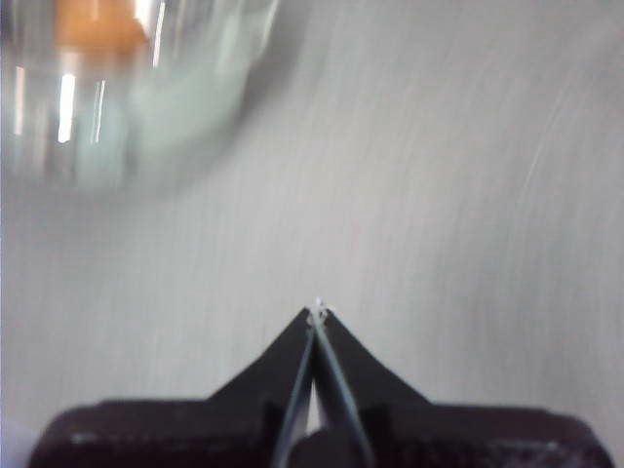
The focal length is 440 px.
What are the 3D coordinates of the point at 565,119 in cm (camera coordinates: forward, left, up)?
(54.7, -30.4, 14.0)

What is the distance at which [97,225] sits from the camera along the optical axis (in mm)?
433

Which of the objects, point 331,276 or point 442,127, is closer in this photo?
point 331,276

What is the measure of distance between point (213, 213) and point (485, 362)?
30.0 centimetres

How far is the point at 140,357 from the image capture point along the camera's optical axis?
0.385m

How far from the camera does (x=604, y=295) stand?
44.7 centimetres

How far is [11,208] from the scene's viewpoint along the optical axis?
0.431 m

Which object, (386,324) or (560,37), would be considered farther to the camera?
(560,37)

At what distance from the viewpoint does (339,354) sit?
0.098 m

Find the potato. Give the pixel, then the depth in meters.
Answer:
(93, 23), 0.388 meters

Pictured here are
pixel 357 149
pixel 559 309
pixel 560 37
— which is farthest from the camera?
pixel 560 37

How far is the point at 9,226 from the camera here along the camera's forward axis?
16.66 inches

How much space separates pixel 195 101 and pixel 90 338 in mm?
230

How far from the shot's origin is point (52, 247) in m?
0.420

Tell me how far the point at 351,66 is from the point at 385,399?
1.746 feet

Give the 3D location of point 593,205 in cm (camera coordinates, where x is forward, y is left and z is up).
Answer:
(49.4, -30.6, 3.1)

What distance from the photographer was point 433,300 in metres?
0.430

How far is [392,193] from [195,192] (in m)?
0.210
